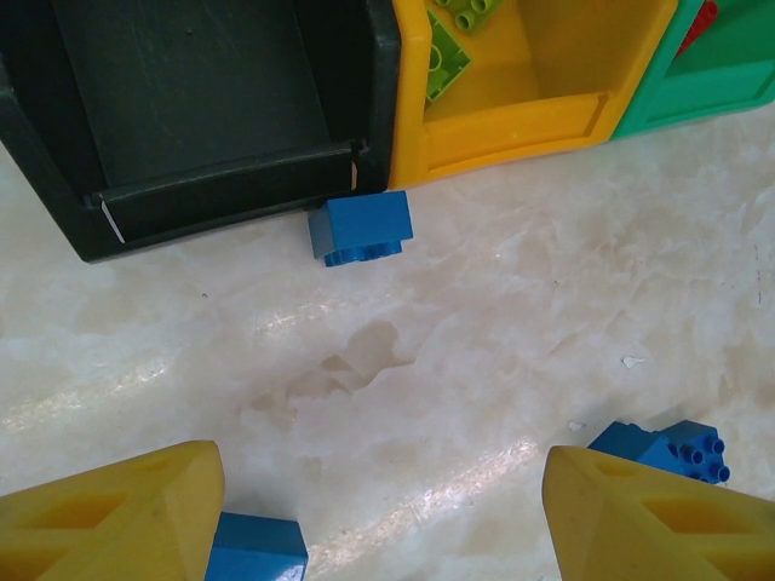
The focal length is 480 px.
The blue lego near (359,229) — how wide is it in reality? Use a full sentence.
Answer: A grasp on the blue lego near (359,229) requires a jaw opening of about 2.7 cm.
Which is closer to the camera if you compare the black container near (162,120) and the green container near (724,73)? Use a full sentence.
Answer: In the comparison between the black container near (162,120) and the green container near (724,73), the closer to the camera is the black container.
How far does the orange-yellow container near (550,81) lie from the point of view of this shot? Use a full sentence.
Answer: The orange-yellow container near (550,81) has a depth from the camera of 24.9 cm.
